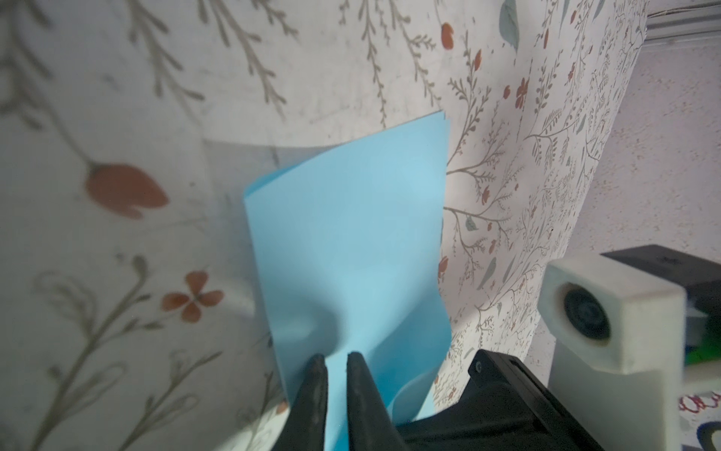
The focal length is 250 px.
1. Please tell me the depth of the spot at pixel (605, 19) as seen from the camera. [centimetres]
23.1 cm
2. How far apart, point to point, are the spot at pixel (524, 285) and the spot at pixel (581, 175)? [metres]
0.203 m
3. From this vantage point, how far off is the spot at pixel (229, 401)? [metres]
0.075 m
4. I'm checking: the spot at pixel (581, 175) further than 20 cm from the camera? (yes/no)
Yes
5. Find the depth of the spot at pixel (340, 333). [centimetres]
9.7 cm
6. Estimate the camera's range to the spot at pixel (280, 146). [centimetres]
6.4 cm
